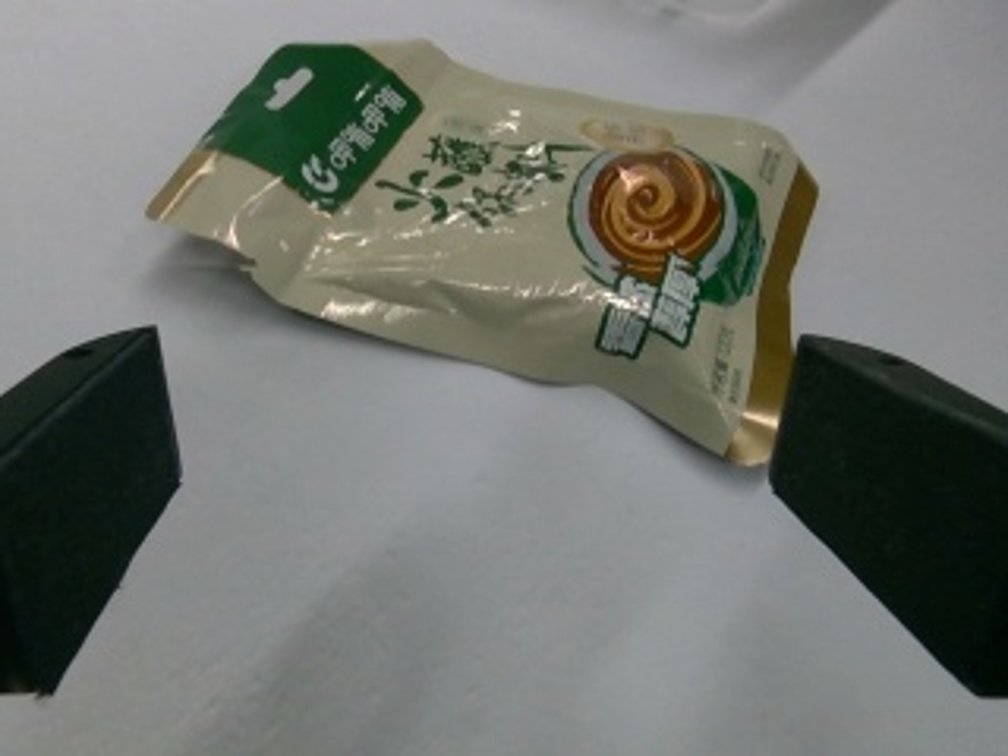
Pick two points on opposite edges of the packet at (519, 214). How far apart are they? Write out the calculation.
Real size ≈ 17.0 cm
Edge pixels: (225, 113), (787, 307)
Apparent size = √((787 − 225)² + (307 − 113)²) = 595 px
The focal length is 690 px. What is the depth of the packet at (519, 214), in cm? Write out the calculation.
Depth = focal length × real size ÷ apparent size = 690 × 17.0 ÷ 595 = 19.7 cm
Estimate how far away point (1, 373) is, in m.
0.178
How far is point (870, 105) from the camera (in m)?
0.252
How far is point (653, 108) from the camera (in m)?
0.248
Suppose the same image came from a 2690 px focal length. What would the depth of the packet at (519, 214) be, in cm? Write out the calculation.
Depth = focal length × real size ÷ apparent size = 2690 × 17.0 ÷ 595 = 76.9 cm
